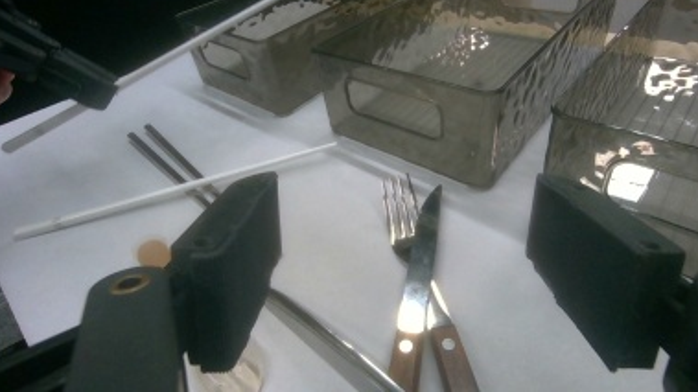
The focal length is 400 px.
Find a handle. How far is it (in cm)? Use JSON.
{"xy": [407, 345], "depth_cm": 18.6}
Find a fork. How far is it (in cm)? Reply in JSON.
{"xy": [402, 210], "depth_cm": 26.8}
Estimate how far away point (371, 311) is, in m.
0.213
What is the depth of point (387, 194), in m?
0.281
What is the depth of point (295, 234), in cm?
26.3
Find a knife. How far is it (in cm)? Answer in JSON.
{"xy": [413, 310], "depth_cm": 20.2}
